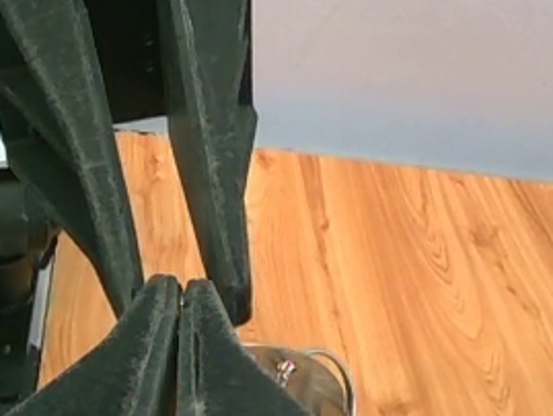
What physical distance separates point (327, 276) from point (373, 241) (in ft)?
0.255

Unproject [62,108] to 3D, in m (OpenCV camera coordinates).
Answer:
(-0.043, -0.020, 0.157)

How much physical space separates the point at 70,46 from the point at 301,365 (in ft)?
1.718

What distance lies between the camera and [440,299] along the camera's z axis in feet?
2.512

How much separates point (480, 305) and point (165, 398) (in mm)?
709

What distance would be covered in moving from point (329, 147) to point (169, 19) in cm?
77.8

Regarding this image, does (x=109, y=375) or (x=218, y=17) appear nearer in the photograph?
(x=109, y=375)

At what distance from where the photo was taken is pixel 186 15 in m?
0.164

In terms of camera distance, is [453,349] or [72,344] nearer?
[72,344]

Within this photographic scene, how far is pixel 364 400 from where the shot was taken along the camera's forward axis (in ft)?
2.153

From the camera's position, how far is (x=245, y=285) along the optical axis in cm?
16.8

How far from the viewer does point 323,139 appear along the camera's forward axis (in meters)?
0.949

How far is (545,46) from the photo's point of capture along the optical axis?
0.897m

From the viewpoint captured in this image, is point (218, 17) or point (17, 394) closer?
point (218, 17)

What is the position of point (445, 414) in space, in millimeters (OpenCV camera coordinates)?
(136, 167, 664)

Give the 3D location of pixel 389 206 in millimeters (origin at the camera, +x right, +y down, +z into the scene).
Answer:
(117, -1, 849)

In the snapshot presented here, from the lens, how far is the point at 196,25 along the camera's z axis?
0.537 feet

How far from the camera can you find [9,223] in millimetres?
533

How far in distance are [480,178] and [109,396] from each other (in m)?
0.877

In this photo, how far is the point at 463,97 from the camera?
93.2 centimetres

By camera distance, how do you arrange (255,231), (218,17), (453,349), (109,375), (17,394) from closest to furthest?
(109,375), (218,17), (17,394), (453,349), (255,231)

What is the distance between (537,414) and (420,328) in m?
0.119

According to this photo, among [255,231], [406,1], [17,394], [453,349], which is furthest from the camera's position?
[406,1]
